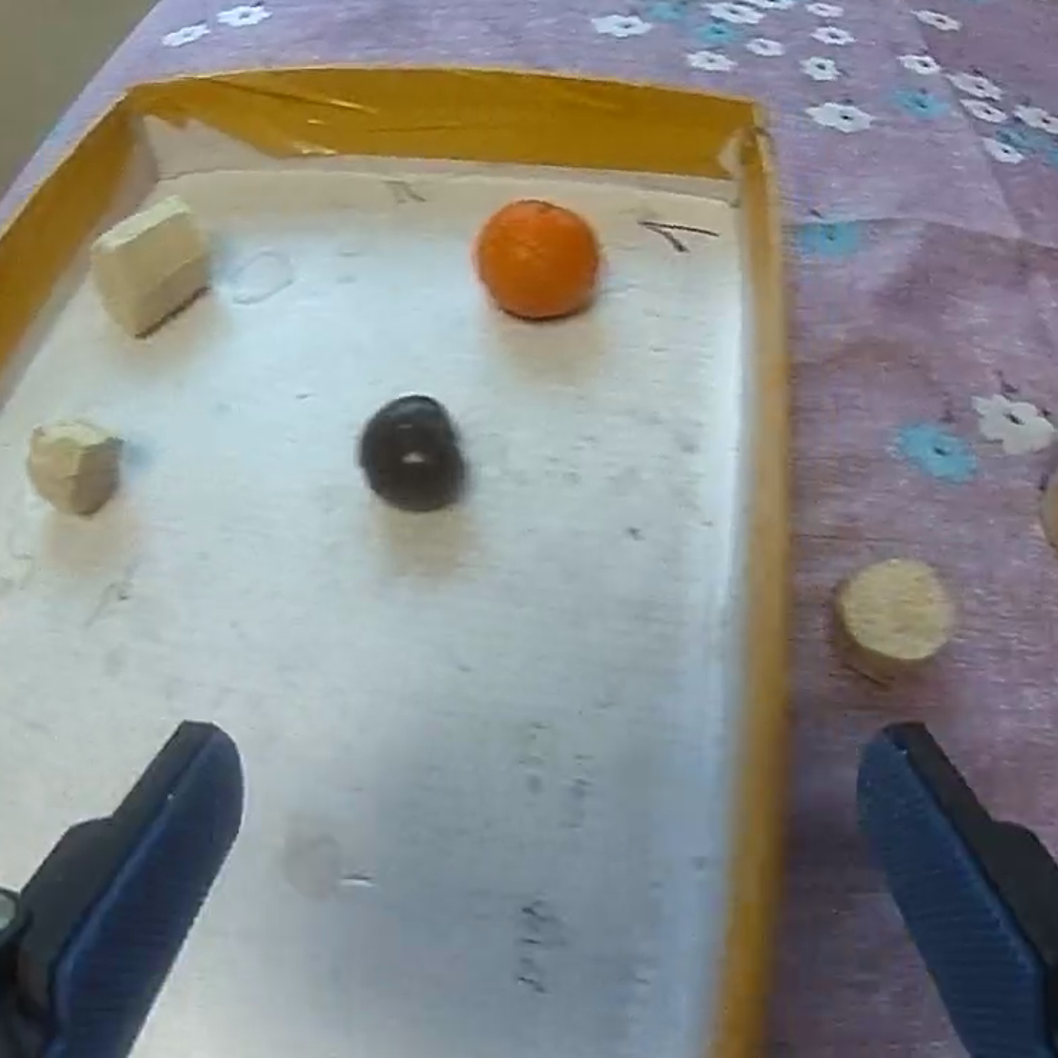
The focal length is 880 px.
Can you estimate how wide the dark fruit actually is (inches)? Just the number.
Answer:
1.0
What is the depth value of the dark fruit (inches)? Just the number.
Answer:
8.2
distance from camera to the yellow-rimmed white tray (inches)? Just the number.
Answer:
7.6
